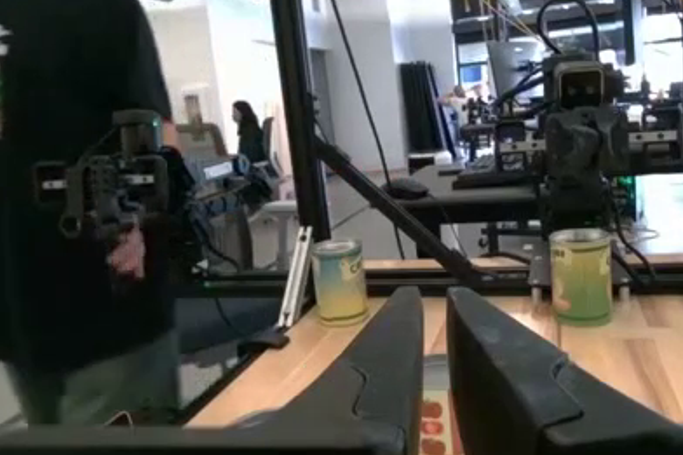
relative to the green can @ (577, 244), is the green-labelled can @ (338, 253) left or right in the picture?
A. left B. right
A. left
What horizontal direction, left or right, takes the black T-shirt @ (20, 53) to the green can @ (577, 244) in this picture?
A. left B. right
B. right
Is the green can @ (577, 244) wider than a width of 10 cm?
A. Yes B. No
B. No
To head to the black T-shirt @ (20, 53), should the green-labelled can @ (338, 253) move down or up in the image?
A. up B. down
A. up
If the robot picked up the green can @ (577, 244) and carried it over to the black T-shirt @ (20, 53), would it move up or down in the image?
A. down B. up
B. up
